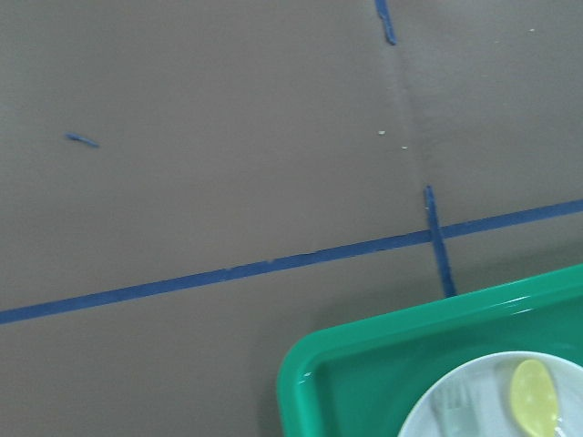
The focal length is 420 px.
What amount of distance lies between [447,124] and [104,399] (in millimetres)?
353

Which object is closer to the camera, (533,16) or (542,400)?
(542,400)

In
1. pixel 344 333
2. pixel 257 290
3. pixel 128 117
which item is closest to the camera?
pixel 344 333

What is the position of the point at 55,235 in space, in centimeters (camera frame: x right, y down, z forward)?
(-19.2, 1.2, 34.3)

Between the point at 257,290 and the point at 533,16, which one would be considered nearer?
the point at 257,290

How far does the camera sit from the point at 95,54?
372mm

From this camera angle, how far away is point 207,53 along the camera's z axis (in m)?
0.37

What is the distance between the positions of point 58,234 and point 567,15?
0.48 metres

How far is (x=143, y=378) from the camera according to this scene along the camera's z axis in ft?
1.05

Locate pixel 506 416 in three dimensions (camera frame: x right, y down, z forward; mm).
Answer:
(158, 144, 309)

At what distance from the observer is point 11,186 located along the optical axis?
0.35m

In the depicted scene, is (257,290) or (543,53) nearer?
(257,290)

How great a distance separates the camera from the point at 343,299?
33.7 cm

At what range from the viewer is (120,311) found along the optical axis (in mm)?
331

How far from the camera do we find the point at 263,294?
1.094 feet

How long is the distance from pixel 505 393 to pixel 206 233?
0.26 m

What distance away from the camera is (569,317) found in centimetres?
33.1

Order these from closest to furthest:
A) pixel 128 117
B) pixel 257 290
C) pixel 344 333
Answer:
pixel 344 333 → pixel 257 290 → pixel 128 117

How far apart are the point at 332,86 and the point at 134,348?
0.27 metres

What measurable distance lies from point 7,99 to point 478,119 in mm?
408

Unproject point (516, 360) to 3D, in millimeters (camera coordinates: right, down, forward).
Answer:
(168, 105, 315)

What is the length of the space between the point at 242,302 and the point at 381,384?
123 mm

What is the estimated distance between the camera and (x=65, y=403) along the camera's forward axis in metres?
0.32
